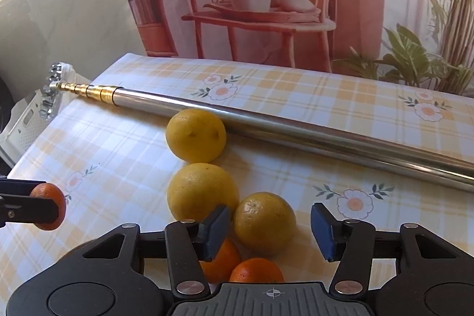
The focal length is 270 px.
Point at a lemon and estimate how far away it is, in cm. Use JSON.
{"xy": [195, 135], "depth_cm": 23.4}
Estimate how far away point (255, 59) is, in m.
0.748
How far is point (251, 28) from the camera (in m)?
0.680
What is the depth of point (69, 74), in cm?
50.7
